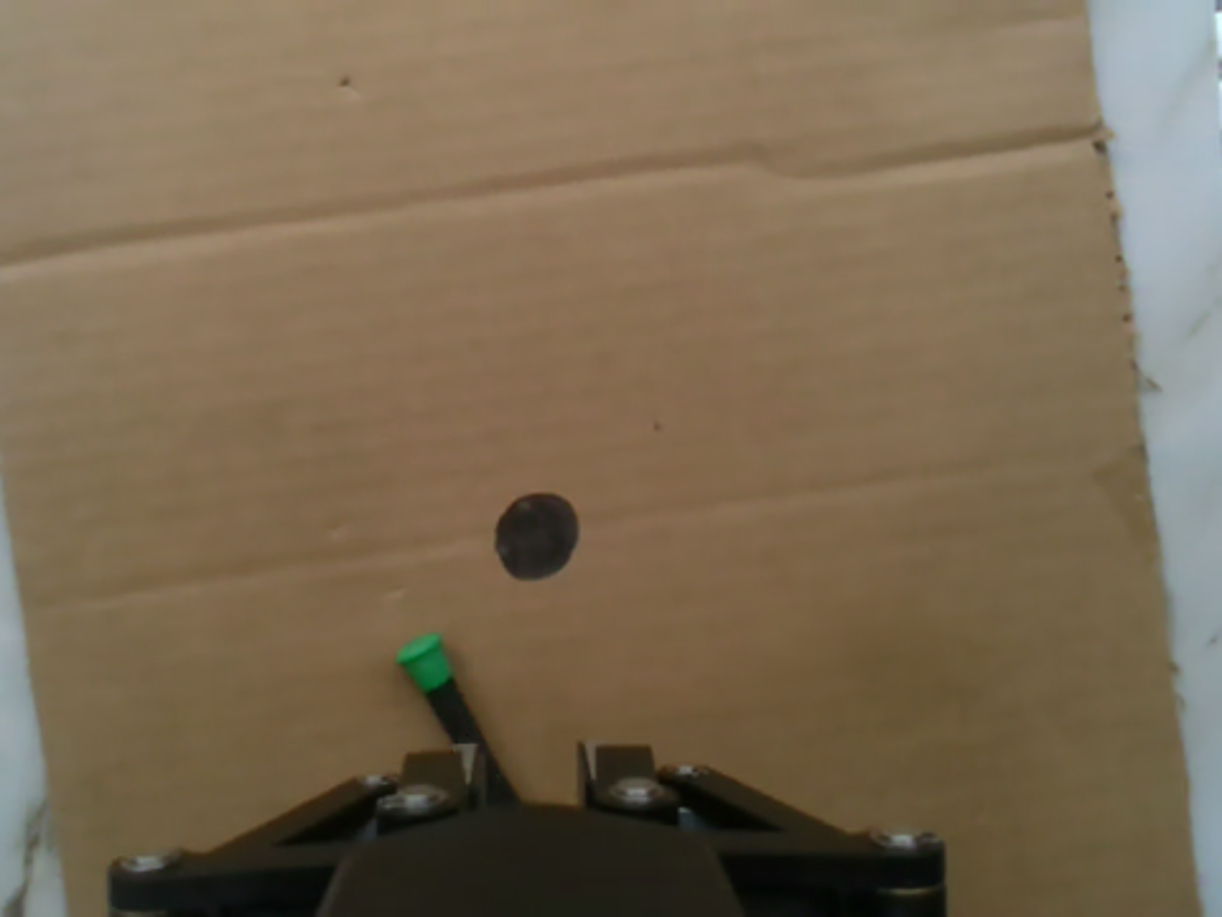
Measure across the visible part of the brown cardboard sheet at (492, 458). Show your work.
True size ~ 29.1 cm
Endpoints: (1, 458), (1141, 458)
Size in pixels = 1141 - 1 = 1140 px
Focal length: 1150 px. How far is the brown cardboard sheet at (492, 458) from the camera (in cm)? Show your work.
Distance = focal length * true size / size in pixels = 1150 * 29.1 / 1140 = 29.4 cm
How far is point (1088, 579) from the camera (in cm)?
29.4
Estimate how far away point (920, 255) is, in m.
0.291
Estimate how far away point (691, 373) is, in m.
0.292
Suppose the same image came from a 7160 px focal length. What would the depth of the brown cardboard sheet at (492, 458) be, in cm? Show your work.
Distance = focal length * true size / size in pixels = 7160 * 29.1 / 1140 = 182.8 cm
